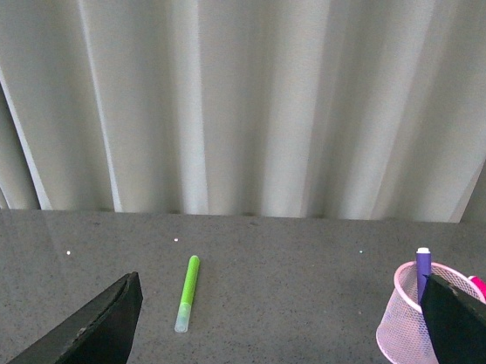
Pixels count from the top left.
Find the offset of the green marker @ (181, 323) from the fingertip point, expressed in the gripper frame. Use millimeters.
88 millimeters to the left, 262 millimeters down and 228 millimeters forward to reach the green marker.
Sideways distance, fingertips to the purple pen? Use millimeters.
191 millimeters to the right, more or less.
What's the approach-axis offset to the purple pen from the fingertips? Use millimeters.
Close to 238 millimeters.
